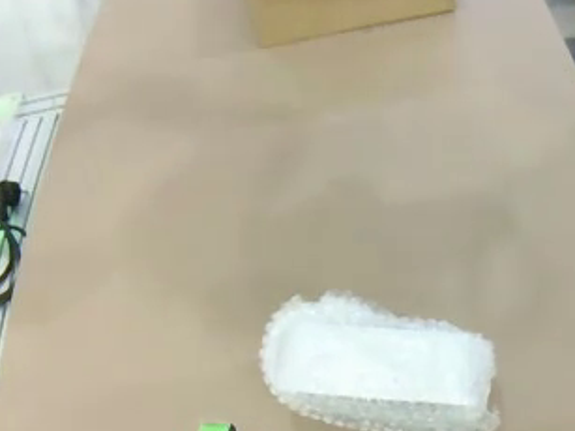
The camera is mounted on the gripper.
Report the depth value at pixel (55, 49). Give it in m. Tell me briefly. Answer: Roughly 2.09 m.
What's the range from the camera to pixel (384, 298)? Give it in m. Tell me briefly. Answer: Depth: 0.55 m.
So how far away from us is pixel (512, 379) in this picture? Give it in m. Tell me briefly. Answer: It's roughly 0.48 m from the lens.
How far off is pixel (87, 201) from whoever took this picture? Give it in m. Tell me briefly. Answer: I'd say 0.69 m.
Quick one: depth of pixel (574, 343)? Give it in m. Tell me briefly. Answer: Roughly 0.49 m.
